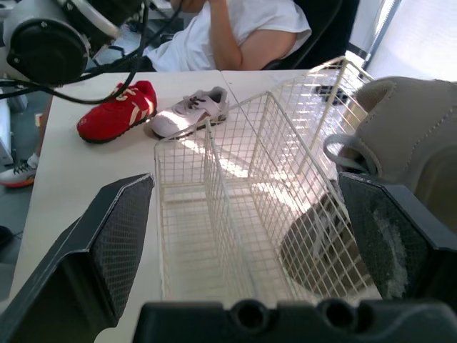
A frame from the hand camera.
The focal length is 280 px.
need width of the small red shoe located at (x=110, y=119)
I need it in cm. roughly 5.7 cm
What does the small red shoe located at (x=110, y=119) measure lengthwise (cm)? roughly 15.5 cm
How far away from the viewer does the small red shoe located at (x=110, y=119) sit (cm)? roughly 47.7 cm
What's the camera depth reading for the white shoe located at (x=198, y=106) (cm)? roughly 51.0 cm
